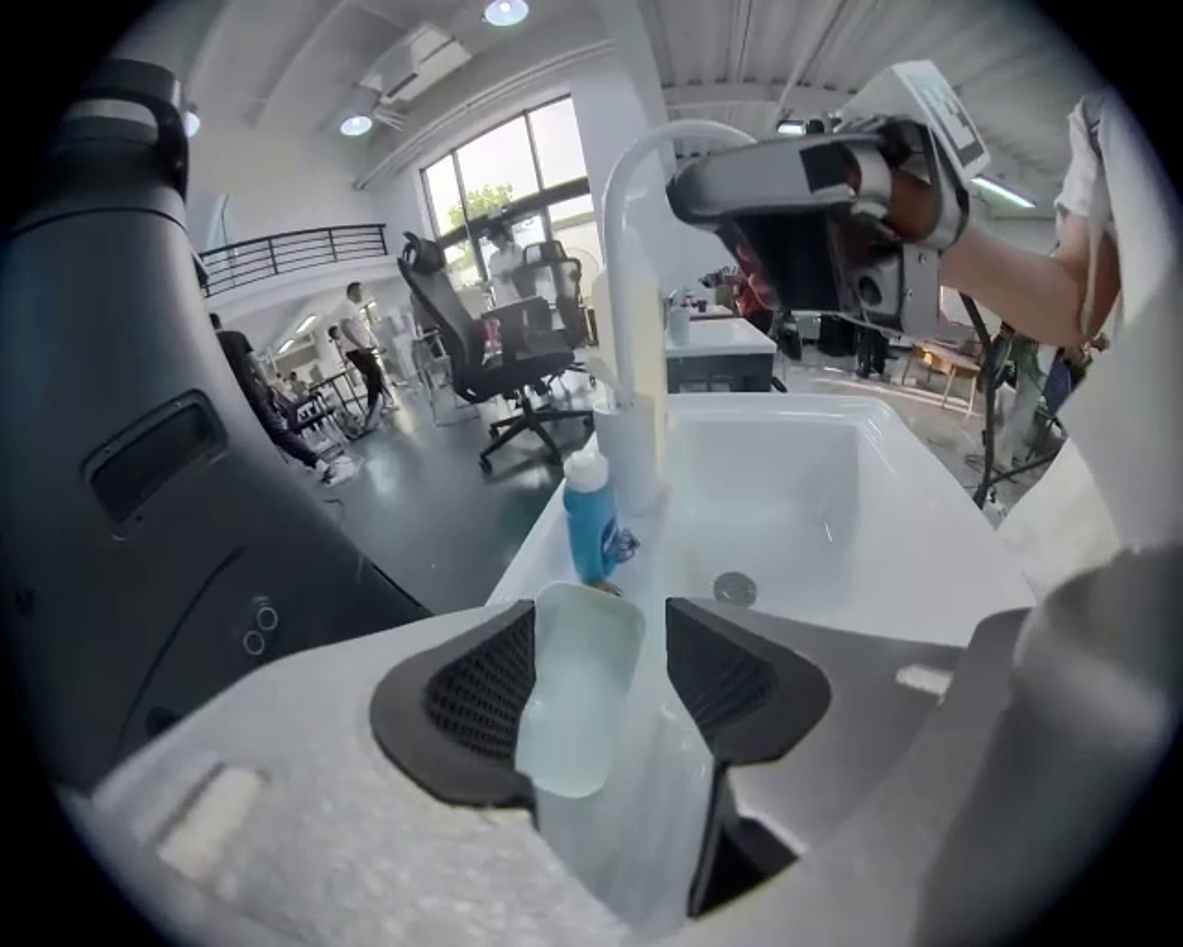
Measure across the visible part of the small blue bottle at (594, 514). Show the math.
Real size ≈ 3.2 cm
Endpoints: (568, 516), (615, 513)
Size in the image = √((615 - 568)² + (516 - 513)²) = 47 px
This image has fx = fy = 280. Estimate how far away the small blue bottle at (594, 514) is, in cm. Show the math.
Distance = focal length · real size / size in the image = 280 · 3.2 / 47 = 19.1 cm
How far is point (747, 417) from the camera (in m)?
0.395
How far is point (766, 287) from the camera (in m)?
0.133
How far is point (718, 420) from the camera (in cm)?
40.5
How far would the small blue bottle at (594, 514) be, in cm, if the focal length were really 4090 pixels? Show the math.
Distance = focal length · real size / size in the image = 4090 · 3.2 / 47 = 278.5 cm
